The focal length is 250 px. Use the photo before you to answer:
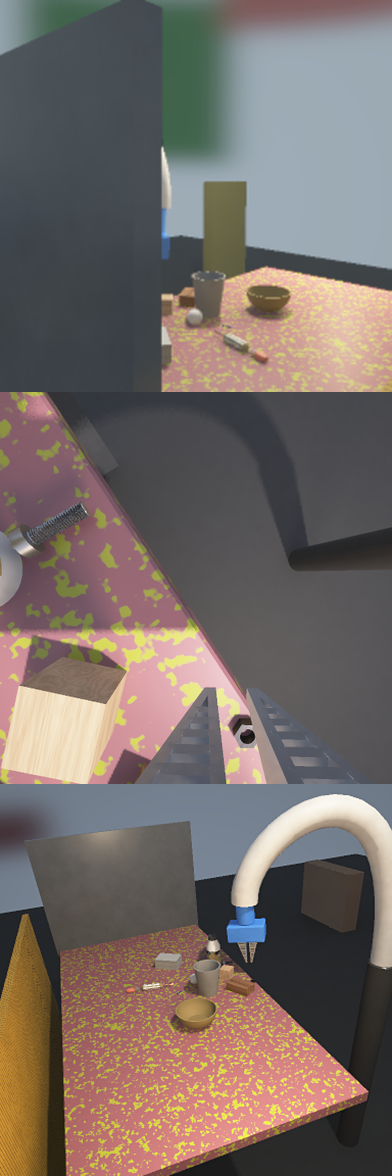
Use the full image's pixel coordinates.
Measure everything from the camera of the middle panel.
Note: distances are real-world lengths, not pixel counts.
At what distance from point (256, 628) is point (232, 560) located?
28.5 centimetres

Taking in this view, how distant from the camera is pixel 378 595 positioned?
1008 mm

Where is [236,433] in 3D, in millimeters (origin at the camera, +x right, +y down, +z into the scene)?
(154, -583, 961)

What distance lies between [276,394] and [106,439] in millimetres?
660

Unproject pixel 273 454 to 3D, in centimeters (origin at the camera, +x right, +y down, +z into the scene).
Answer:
(29.6, -50.8, 96.8)

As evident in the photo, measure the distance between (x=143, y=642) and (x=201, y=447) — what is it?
99.4 centimetres

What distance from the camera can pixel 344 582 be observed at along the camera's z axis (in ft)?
3.287

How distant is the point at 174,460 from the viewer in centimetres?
96.2

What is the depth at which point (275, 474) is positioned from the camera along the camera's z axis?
0.972 meters

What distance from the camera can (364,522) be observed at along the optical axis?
0.990 metres

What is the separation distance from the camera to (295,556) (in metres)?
0.921

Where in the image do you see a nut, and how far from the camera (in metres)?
(244, 739), 0.141 metres

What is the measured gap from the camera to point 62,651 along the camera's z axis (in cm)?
13.9

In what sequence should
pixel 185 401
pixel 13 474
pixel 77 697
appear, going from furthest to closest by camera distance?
pixel 185 401, pixel 13 474, pixel 77 697

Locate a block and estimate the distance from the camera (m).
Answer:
(64, 721), 0.105 m

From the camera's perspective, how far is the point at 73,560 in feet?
0.447

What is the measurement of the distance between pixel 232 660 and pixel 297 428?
93.0cm

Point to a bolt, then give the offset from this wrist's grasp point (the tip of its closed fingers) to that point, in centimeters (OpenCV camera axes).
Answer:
(35, 536), offset (-9.0, -6.3, 3.1)

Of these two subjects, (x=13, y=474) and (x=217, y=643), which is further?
(x=217, y=643)

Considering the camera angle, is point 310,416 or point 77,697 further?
point 310,416
